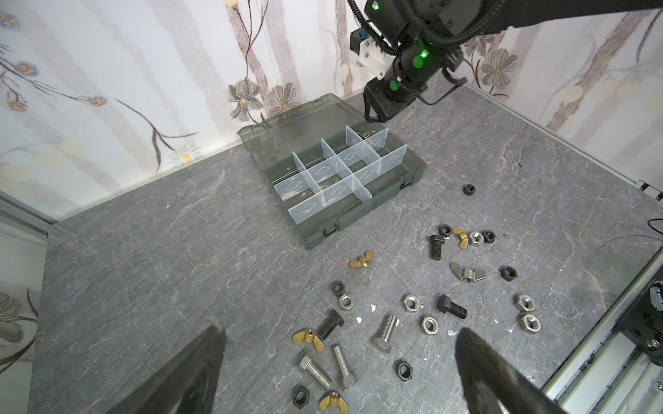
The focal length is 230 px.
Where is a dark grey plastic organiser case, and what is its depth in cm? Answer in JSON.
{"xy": [335, 163], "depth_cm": 50.2}
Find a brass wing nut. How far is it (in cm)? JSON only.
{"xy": [307, 335], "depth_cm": 35.7}
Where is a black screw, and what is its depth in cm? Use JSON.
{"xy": [445, 305], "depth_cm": 36.7}
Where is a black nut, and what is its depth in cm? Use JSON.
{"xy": [509, 273], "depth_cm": 40.8}
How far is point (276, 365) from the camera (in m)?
0.346
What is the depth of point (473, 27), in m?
0.238
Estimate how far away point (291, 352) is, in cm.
35.4
